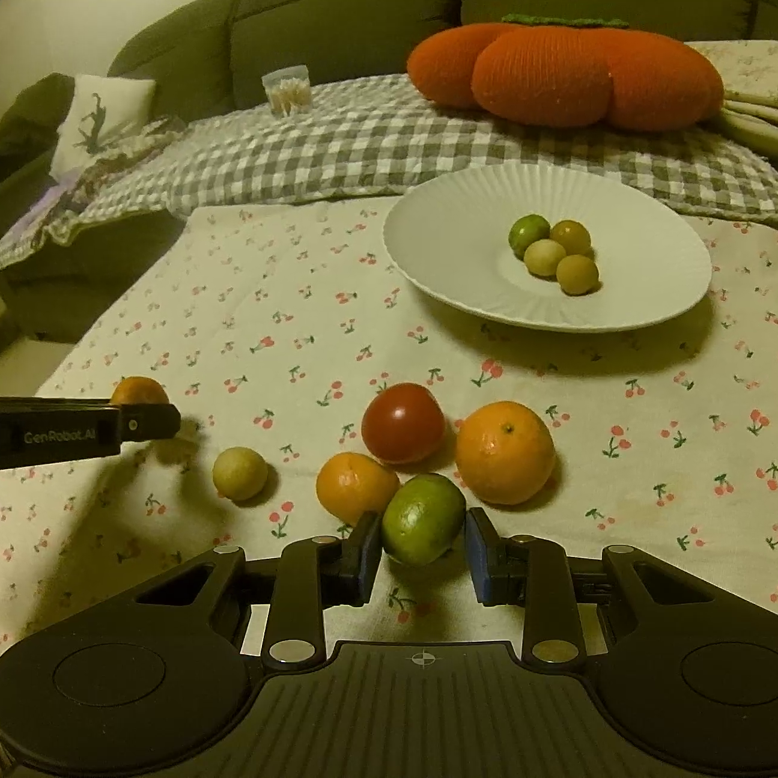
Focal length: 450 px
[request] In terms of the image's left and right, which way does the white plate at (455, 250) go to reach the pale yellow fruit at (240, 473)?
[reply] left
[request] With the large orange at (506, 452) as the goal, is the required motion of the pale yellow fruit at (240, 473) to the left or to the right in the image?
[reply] right
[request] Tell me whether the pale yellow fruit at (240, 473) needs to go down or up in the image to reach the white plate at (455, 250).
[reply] up
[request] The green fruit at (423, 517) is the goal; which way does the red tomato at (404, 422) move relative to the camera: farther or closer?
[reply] closer
